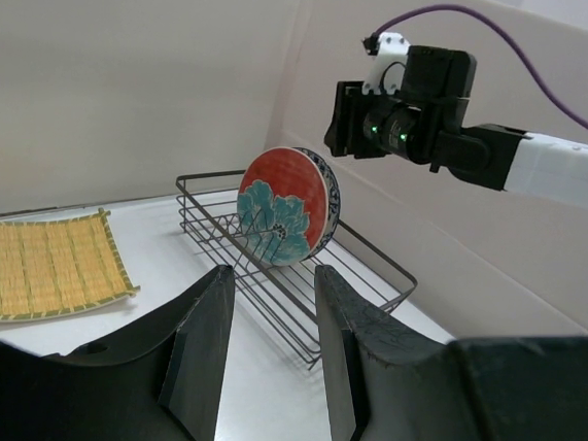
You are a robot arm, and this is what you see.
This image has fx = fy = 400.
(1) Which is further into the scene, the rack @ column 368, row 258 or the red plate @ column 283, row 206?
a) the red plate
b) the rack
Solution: b)
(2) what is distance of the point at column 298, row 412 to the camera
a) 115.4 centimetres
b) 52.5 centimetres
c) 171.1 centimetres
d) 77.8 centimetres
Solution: b)
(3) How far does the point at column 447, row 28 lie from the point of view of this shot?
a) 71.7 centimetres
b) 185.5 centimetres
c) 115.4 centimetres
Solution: a)
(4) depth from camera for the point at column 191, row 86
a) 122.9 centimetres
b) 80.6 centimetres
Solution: b)
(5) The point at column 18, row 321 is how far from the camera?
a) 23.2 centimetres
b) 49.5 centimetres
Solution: b)
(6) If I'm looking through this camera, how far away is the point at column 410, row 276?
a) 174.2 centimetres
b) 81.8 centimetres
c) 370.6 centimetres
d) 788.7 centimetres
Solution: b)
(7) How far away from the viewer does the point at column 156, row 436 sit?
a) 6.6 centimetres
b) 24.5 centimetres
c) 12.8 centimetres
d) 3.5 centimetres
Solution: a)
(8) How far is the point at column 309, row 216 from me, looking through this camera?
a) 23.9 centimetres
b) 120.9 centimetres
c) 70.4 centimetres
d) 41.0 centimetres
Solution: c)
